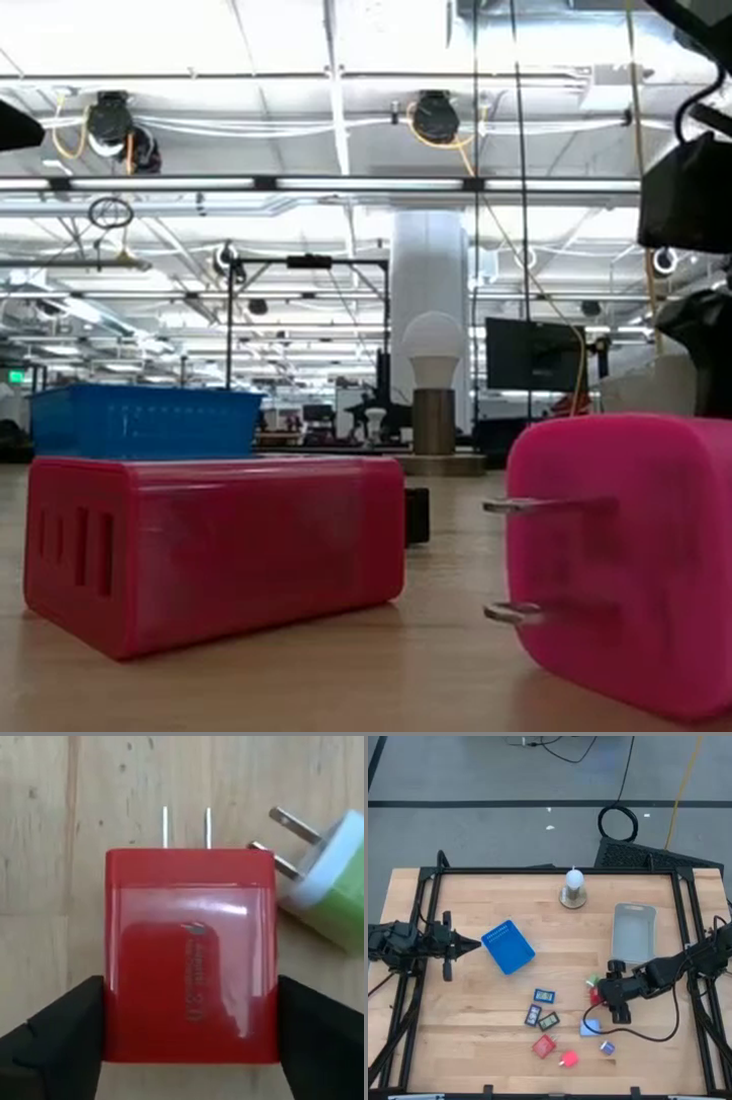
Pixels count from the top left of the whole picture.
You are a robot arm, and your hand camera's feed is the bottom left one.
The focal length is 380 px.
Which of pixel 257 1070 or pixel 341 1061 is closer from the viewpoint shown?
pixel 341 1061

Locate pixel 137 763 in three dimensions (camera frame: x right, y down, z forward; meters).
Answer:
(-0.015, -0.053, 0.131)

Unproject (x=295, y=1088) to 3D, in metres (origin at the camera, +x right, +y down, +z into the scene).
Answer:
(0.026, 0.039, 0.089)

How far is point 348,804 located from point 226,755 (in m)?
0.045

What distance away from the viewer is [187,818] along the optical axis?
12.9cm

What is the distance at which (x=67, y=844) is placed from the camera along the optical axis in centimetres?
12.4

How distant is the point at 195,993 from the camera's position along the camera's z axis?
0.093m

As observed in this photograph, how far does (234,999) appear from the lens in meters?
0.094

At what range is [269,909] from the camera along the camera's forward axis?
98mm

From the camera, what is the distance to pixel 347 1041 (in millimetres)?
70

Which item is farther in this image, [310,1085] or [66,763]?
[66,763]

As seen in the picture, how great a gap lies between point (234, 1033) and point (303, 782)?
0.090 metres

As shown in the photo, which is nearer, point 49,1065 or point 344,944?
point 49,1065

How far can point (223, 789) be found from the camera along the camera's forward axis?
0.434 feet

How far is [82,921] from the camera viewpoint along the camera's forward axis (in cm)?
12.1

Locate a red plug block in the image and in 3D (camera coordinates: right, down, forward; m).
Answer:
(190, 971), at (0.002, 0.013, 0.094)

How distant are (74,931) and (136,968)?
3.7 cm
